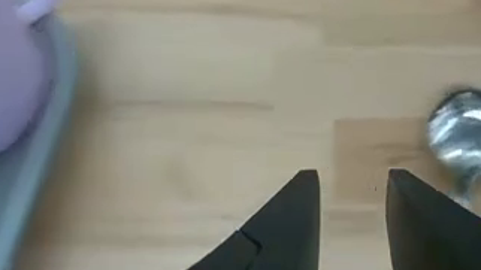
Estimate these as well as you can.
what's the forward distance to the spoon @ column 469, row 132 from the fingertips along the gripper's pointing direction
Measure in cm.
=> 11.1 centimetres.
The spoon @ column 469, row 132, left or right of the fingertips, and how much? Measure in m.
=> 0.065 metres to the right or so.
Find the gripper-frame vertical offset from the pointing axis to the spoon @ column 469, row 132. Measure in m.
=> It's 0.035 metres down in the gripper's frame.
